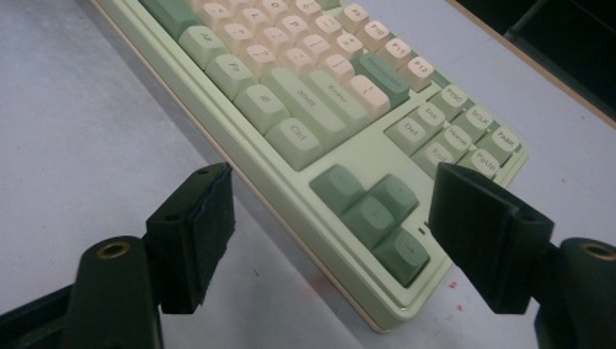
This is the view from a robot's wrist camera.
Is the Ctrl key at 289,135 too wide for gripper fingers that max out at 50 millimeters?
No
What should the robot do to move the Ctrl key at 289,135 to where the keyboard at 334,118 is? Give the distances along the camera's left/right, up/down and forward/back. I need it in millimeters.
Right: 21 millimeters, up: 10 millimeters, forward: 13 millimeters
